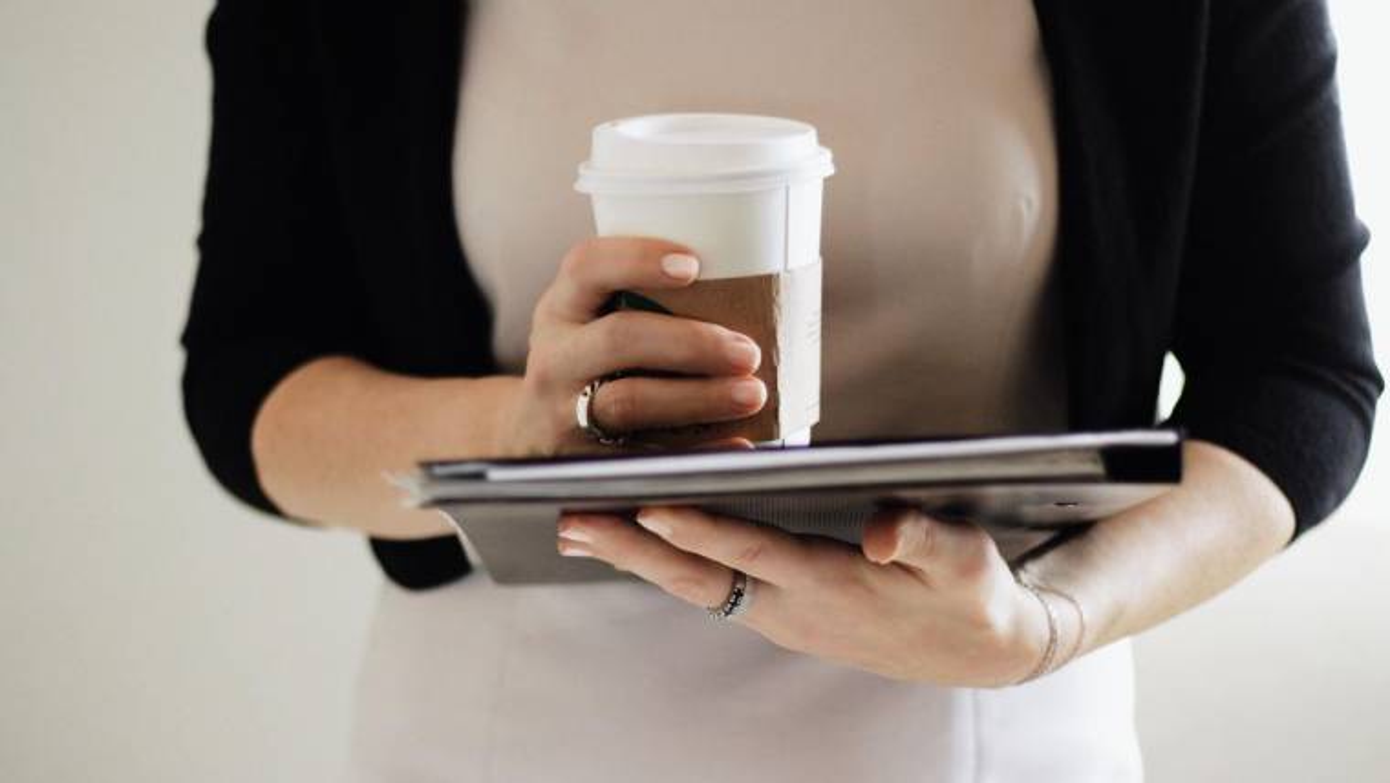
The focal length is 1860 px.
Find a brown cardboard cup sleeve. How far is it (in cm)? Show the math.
Position in the image: (772, 333)
Edges: (739, 278), (776, 439)
Size in pixels = sqrt((776 - 739)^2 + (439 - 278)^2) = 165 px
Actual size ≈ 6.2 cm
Distance = focal length * actual size / size in pixels = 1860 * 6.2 / 165 = 69.9 cm
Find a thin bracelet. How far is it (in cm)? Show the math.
Position in the image: (1050, 633)
Edges: (1036, 588), (1043, 674)
Size in pixels = sqrt((1043 - 1036)^2 + (674 - 588)^2) = 86 px
Actual size ≈ 3.5 cm
Distance = focal length * actual size / size in pixels = 1860 * 3.5 / 86 = 75.7 cm
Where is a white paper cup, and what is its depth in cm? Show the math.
Position in the image: (725, 213)
Edges: (648, 117), (816, 418)
Size in pixels = sqrt((816 - 648)^2 + (418 - 117)^2) = 345 px
Actual size ≈ 12.7 cm
Distance = focal length * actual size / size in pixels = 1860 * 12.7 / 345 = 68.5 cm
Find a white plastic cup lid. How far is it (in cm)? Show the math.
Position in the image: (701, 154)
Edges: (580, 165), (829, 150)
Size in pixels = sqrt((829 - 580)^2 + (165 - 150)^2) = 249 px
Actual size ≈ 9.1 cm
Distance = focal length * actual size / size in pixels = 1860 * 9.1 / 249 = 68.0 cm
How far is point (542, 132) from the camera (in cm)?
85.9
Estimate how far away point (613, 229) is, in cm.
69.4
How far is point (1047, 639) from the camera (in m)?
0.741
